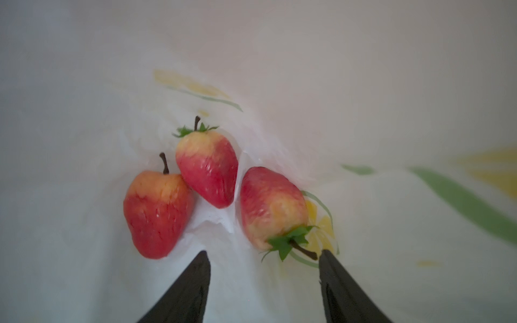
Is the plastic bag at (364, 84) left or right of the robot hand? Right.
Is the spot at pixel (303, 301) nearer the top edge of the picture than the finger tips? No.
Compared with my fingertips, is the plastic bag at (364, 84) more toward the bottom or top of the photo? Top.
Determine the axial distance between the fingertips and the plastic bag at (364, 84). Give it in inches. 8.6 inches.
